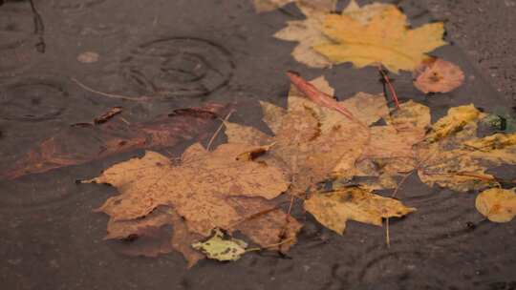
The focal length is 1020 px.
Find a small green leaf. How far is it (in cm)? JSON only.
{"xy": [222, 247], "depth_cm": 64.3}
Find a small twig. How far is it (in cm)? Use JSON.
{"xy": [109, 94], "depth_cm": 75.8}
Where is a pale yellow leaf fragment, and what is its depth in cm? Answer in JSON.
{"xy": [378, 39], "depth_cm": 78.8}
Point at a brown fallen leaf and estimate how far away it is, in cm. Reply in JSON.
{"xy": [201, 194], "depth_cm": 65.3}
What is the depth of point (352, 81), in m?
0.764
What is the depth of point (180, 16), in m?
0.838
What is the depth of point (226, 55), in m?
0.798
